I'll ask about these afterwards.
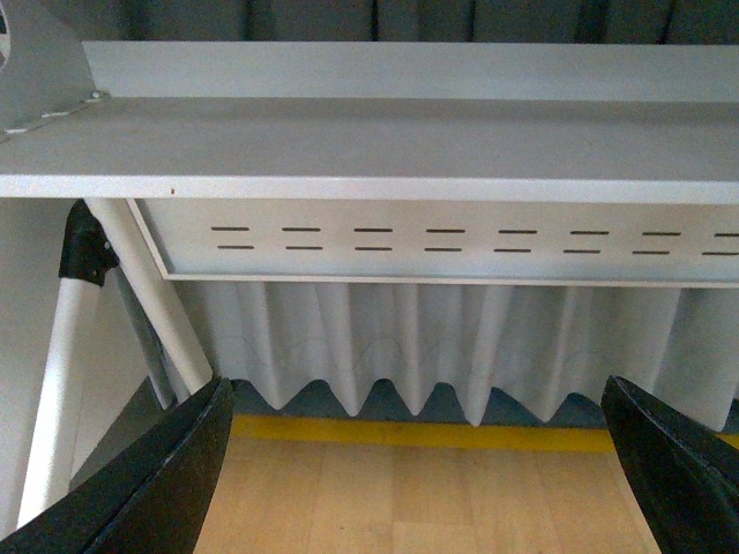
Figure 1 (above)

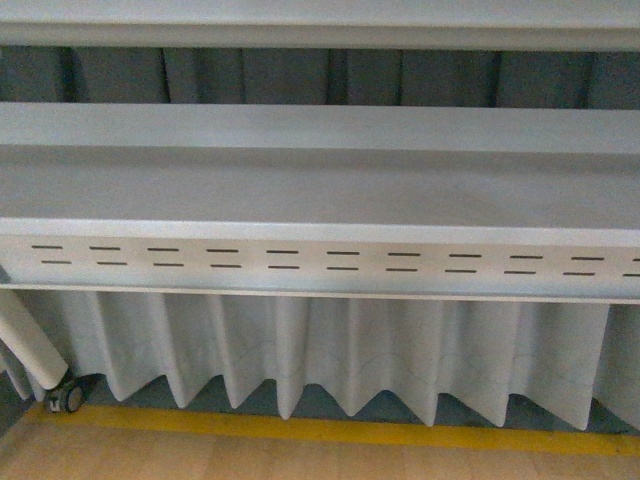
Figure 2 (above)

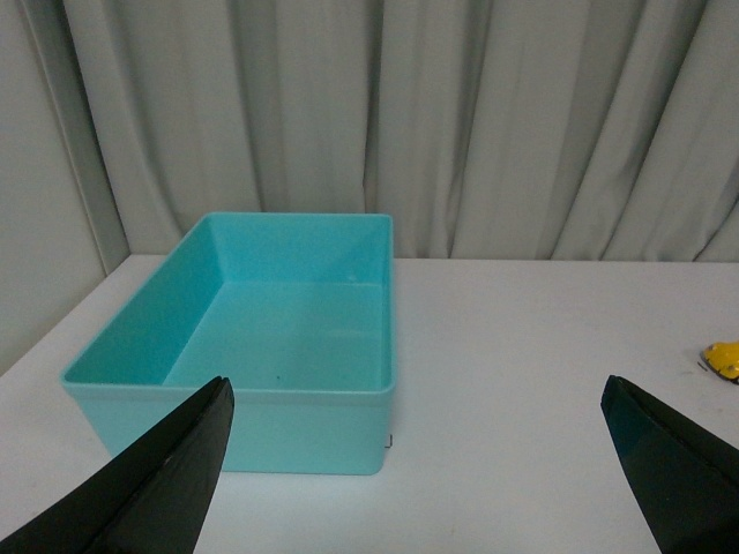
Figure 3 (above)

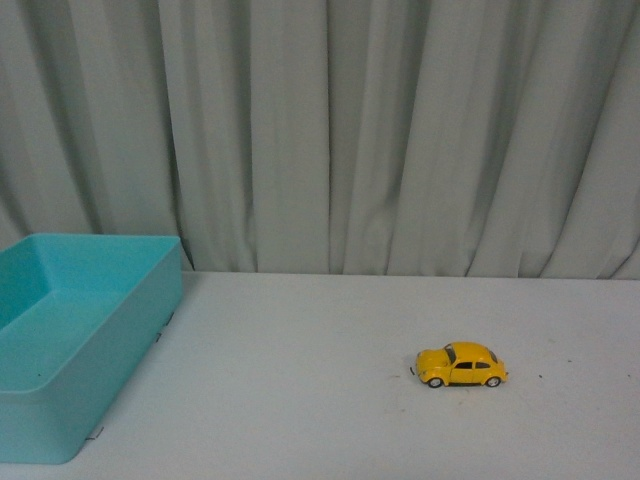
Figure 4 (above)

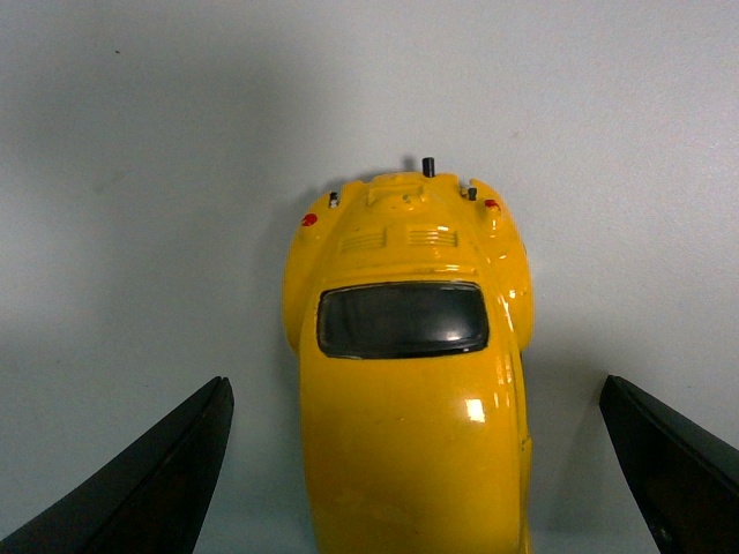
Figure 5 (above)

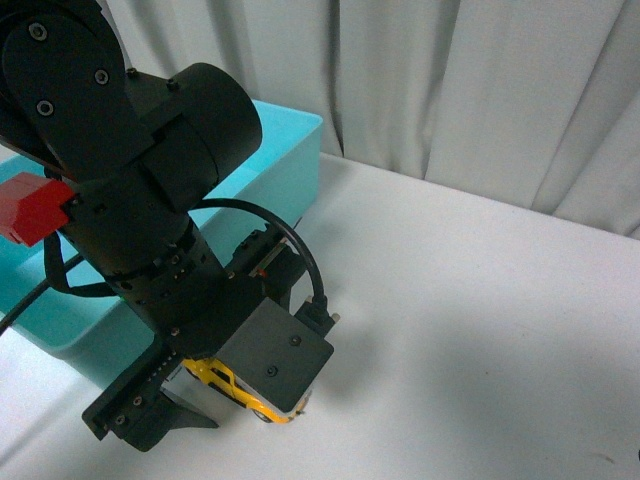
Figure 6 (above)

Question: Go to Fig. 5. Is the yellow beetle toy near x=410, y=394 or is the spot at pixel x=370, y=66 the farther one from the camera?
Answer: the spot at pixel x=370, y=66

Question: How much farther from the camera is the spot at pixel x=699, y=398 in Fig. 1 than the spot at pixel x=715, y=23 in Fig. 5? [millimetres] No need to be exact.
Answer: 613 millimeters

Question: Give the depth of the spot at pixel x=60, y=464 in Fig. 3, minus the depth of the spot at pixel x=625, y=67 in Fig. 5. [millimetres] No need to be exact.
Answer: 292 millimeters

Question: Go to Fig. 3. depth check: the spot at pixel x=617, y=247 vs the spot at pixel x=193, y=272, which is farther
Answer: the spot at pixel x=617, y=247

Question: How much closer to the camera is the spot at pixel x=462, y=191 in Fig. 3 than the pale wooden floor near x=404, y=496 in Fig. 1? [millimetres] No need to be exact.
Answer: 99 millimeters

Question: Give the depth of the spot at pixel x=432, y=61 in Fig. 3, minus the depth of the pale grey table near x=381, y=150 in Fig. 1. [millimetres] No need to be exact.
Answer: 136 millimeters

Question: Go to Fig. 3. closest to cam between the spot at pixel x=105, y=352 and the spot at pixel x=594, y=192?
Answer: the spot at pixel x=105, y=352

